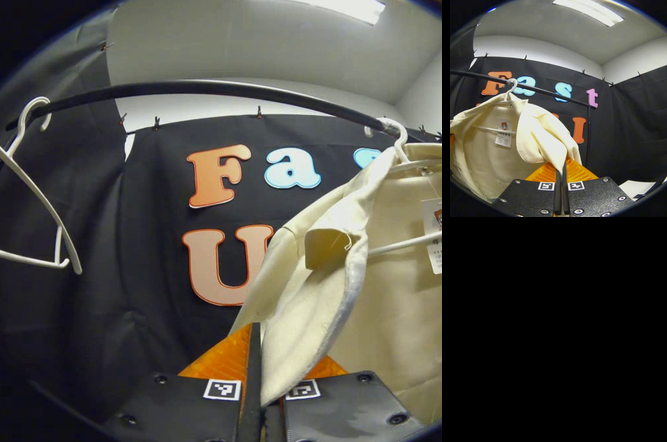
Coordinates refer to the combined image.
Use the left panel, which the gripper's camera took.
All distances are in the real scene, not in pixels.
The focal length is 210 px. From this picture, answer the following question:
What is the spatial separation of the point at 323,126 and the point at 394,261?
963 millimetres

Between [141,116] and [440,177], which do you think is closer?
[440,177]

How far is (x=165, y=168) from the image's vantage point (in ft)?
2.946

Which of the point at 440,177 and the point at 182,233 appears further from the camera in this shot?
the point at 182,233

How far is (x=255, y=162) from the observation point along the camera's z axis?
0.826 metres

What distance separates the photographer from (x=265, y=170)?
800mm

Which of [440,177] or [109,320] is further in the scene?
[109,320]

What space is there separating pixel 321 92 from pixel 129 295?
234.4 centimetres

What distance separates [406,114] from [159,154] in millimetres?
2565

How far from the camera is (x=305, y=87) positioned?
156.3cm

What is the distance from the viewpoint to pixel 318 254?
5.13 inches

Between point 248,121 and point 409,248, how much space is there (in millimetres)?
997

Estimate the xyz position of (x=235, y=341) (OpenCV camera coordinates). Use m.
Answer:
(0.005, 0.078, 0.101)

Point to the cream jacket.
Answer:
(434,302)

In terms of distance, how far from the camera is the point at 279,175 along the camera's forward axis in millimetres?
776

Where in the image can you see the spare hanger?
[27,204]

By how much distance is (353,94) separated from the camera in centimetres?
155.8

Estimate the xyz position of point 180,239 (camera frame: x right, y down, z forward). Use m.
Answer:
(-0.156, 0.077, 0.781)

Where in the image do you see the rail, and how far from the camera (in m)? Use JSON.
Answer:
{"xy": [212, 90], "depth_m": 0.171}

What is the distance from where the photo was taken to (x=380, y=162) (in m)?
0.170
